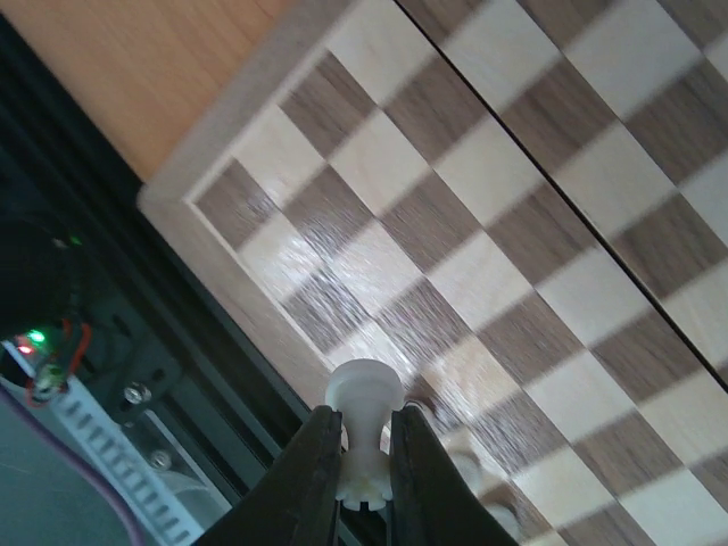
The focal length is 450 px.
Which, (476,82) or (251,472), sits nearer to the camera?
(476,82)

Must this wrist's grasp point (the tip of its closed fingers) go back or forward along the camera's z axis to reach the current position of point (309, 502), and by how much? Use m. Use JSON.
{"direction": "back", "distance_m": 0.039}

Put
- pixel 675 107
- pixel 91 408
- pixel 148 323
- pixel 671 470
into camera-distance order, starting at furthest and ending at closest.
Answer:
1. pixel 91 408
2. pixel 148 323
3. pixel 671 470
4. pixel 675 107

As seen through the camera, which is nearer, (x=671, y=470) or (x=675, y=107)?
(x=675, y=107)

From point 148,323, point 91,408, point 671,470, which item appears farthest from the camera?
point 91,408

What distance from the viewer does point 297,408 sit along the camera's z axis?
25.9 cm

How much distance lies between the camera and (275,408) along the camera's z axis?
25.8cm

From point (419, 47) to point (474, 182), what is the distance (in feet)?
0.17

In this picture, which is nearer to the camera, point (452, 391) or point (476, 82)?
point (476, 82)

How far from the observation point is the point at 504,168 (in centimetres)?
16.4

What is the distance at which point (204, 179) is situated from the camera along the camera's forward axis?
0.20 m

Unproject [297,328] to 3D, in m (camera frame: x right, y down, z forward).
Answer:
(-0.030, 0.025, 0.202)

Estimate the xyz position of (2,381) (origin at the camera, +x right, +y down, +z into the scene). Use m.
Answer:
(-0.243, 0.073, 0.296)

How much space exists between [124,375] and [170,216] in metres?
0.11

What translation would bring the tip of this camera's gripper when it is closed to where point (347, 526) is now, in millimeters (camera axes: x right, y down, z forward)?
(-11, 111, 157)

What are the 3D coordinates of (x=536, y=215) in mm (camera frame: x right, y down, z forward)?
(64, -21, 165)

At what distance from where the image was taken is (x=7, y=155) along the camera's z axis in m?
0.25

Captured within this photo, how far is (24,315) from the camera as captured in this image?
0.23 metres

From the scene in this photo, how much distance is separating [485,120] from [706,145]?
0.07 meters

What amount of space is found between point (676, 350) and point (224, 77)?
223 mm

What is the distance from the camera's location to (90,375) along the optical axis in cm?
26.7

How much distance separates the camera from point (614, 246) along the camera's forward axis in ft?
0.53

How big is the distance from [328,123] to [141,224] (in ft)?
0.49

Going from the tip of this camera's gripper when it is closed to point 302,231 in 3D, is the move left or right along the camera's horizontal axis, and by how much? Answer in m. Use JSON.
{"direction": "left", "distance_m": 0.028}

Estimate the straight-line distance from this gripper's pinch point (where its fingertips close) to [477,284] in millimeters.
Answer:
97

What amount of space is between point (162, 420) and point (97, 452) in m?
0.06

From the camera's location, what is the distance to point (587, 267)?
165mm
